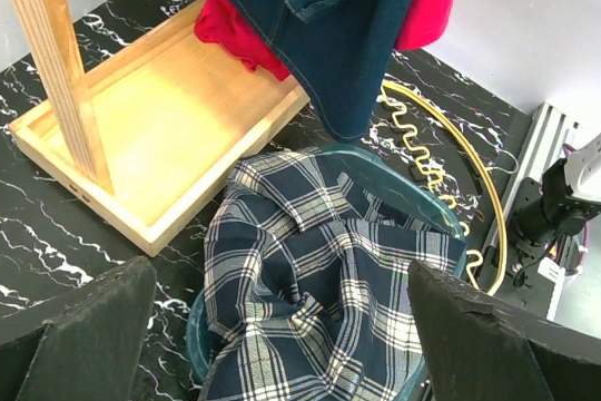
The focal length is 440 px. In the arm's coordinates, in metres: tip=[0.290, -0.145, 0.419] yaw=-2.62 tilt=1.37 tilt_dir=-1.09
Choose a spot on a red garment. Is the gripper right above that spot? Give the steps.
Red garment: pixel (430, 9)
Going straight down, the gripper lands at: (223, 379)
Error right in the picture ≈ 0.168 m
Error up in the picture ≈ 0.341 m
Picture right, in the arm's axes = (cos(yaw), sin(yaw)) = (cos(-2.62), sin(-2.62)) = (-0.867, -0.498)
Picture up, in the arm's axes = (-sin(yaw), cos(yaw)) = (0.498, -0.867)
Move = error right × picture right + error up × picture up = 0.168 × (-0.867, -0.498) + 0.341 × (0.498, -0.867) = (0.024, -0.379) m
Goal = tip + move = (0.290, -0.145) + (0.024, -0.379) = (0.314, -0.524) m
Length of the move = √(0.024² + (-0.379)²) = 0.380 m
Lined up (within 0.02 m)? 0.380 ≥ 0.02, so no
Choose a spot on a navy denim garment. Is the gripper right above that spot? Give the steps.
Navy denim garment: pixel (326, 6)
Going straight down, the gripper lands at: (223, 379)
Error right in the picture ≈ 0.066 m
Error up in the picture ≈ 0.348 m
Picture right, in the arm's axes = (cos(yaw), sin(yaw)) = (cos(-2.62), sin(-2.62)) = (-0.867, -0.498)
Picture up, in the arm's axes = (-sin(yaw), cos(yaw)) = (0.498, -0.867)
Move = error right × picture right + error up × picture up = 0.066 × (-0.867, -0.498) + 0.348 × (0.498, -0.867) = (0.116, -0.335) m
Goal = tip + move = (0.290, -0.145) + (0.116, -0.335) = (0.406, -0.480) m
Length of the move = √(0.116² + (-0.335)²) = 0.355 m
Lined up (within 0.02 m)? 0.355 ≥ 0.02, so no
